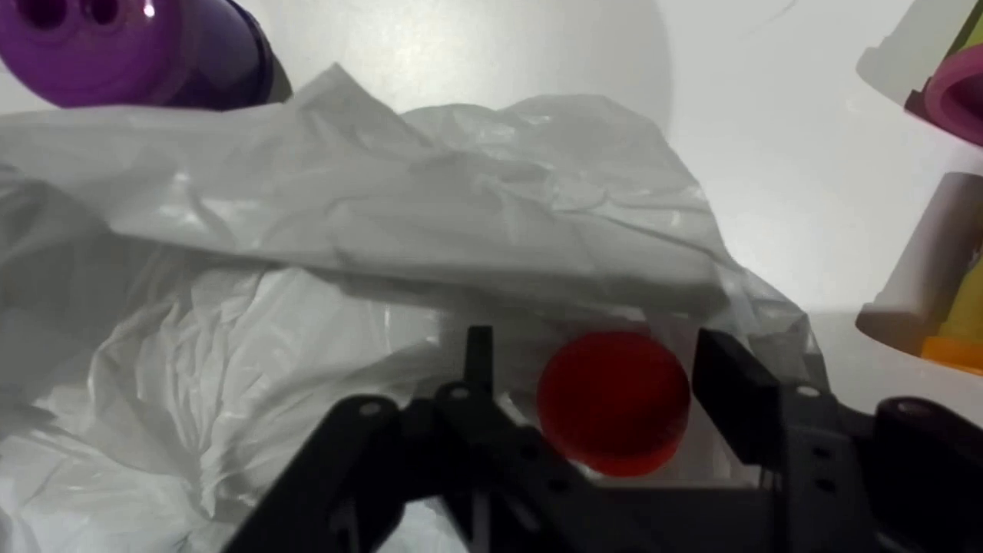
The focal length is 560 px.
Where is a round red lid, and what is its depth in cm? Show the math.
Pixel: (614, 404)
Endpoints: (536, 403), (690, 403)
Span in the image = 690 - 536 = 154 px
Actual span ~ 4.5 cm
Depth = focal length * actual span / span in the image = 560 * 4.5 / 154 = 16.4 cm
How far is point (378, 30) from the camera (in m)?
0.18
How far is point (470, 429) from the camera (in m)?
0.11
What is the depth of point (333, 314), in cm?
18.9
